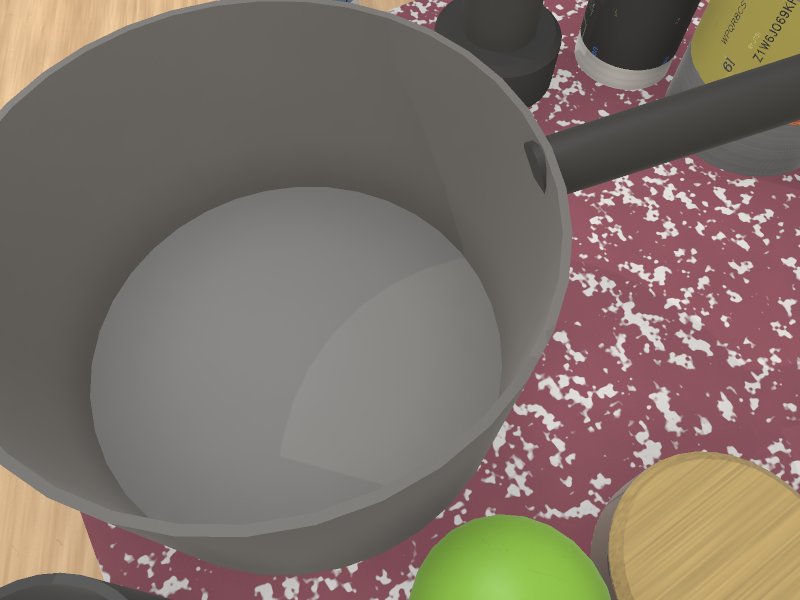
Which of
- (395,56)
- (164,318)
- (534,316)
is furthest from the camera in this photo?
(164,318)

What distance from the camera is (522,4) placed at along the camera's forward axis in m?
0.333

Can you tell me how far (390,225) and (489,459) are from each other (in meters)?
0.127

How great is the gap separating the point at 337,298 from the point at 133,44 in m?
0.138

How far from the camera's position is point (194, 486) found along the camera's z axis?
11.01 inches

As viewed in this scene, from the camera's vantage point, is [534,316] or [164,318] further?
[164,318]

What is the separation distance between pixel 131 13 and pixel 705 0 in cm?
36.9

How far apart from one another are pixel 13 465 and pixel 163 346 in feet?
0.456

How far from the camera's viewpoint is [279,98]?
0.985ft

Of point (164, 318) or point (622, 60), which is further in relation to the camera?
point (622, 60)

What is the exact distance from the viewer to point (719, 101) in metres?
0.221

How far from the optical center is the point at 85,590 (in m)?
0.213

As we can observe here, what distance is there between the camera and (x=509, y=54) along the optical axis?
1.175ft

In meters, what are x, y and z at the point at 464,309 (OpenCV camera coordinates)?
(0.031, 0.005, 0.320)

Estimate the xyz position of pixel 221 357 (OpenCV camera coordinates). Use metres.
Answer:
(-0.082, 0.026, 0.307)

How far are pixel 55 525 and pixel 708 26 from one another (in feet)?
1.241

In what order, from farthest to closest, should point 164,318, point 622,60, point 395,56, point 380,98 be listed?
point 622,60 → point 164,318 → point 380,98 → point 395,56

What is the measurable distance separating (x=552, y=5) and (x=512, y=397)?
33.4 cm

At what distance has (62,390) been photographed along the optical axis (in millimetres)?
269

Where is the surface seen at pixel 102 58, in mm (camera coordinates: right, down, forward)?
(-111, -90, 250)

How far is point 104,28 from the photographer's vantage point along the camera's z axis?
0.418 m

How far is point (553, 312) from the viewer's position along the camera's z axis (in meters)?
0.195

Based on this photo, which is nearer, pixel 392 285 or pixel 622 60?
pixel 392 285
